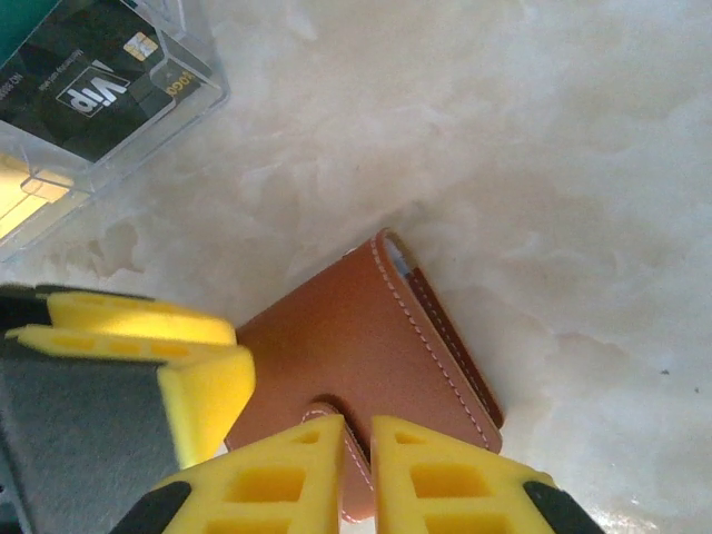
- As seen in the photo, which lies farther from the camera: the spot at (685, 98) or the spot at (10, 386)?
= spot at (685, 98)
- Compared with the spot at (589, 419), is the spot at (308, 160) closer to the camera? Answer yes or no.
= no
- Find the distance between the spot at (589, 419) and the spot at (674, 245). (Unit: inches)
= 2.2
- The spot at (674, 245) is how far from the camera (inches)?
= 4.7
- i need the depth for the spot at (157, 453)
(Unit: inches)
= 4.3
